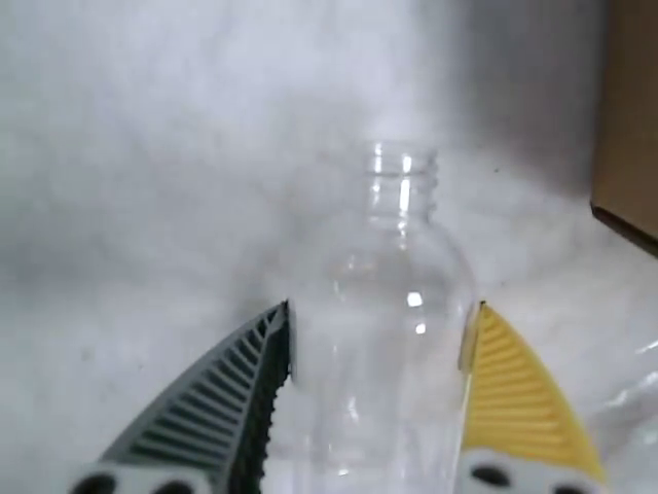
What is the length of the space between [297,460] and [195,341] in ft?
0.170

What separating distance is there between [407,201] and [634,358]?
82mm

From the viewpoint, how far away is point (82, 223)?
120mm

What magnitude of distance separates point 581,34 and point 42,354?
0.162m

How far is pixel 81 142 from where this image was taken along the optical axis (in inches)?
4.42

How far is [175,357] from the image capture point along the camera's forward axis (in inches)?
5.30

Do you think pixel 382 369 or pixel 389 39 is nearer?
pixel 389 39

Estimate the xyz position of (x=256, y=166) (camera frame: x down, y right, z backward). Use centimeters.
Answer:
(-2.0, -1.8, -11.4)

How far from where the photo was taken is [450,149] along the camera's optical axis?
0.112 m

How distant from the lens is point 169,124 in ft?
0.362

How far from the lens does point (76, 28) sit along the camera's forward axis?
10.3 cm

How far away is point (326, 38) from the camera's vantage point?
103mm

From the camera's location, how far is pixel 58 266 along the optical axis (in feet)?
0.408

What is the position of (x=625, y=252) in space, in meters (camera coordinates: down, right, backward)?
(0.001, 0.077, -0.121)

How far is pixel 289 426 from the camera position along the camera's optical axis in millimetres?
143

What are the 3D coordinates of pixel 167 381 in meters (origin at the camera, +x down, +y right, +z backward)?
(0.039, -0.049, -0.138)

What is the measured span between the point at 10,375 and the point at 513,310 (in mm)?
147

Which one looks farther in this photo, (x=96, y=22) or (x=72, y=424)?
(x=72, y=424)

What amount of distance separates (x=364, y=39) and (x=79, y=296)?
100 mm

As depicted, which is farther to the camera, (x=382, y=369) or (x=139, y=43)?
(x=382, y=369)

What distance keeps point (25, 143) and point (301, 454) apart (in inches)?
4.57
